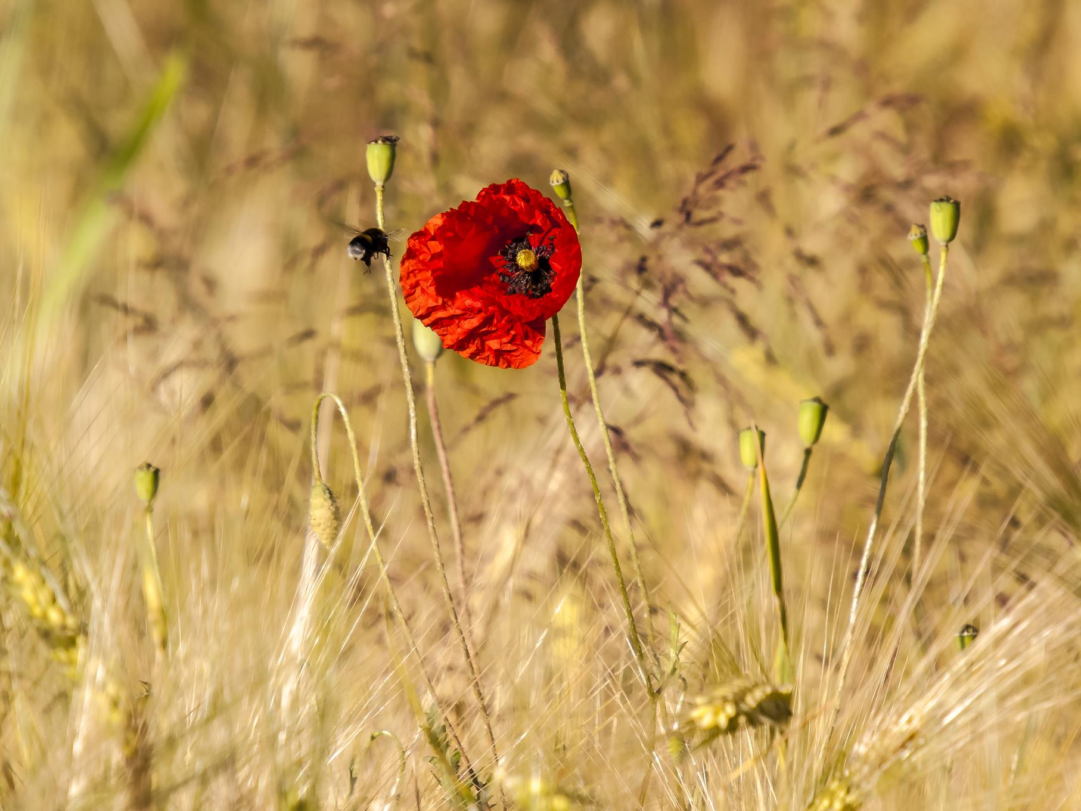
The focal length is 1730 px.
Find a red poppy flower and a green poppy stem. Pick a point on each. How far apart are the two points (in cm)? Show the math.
Red poppy flower: pixel (492, 274), depth ≈ 65.2 cm
Green poppy stem: pixel (423, 485), depth ≈ 61.2 cm
Gap in the image plane ≈ 8.1 cm
Depth gap = 65.2 − 61.2 = 4.0 cm
Straight-line distance = √(gap in the image plane² + depth gap²) = √(8.1² + 4.0²) = 9.0 cm
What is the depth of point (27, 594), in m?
0.647
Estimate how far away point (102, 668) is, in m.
0.623
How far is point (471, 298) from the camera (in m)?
0.638
